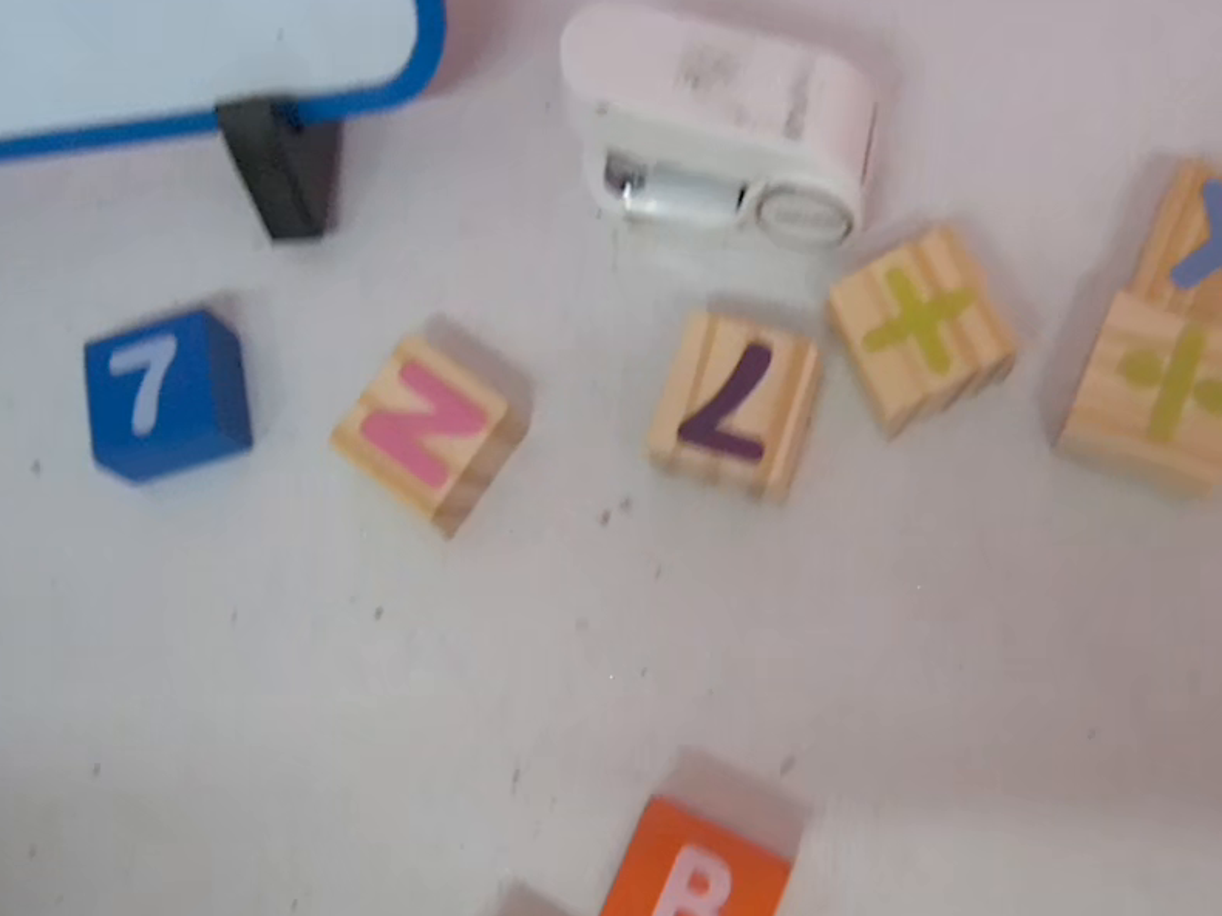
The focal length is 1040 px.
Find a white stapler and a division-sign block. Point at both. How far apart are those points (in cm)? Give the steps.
White stapler: at (729, 124), depth ~ 20.7 cm
Division-sign block: at (740, 394), depth ~ 21.6 cm
Offset across the image ~ 4.9 cm
Depth offset = 21.6 - 20.7 = 0.9 cm
Distance = sqrt(offset across the image**2 + depth offset**2) = sqrt(4.9**2 + 0.9**2) = 5.0 cm
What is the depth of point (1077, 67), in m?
0.237
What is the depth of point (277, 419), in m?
0.247
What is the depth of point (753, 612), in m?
0.221
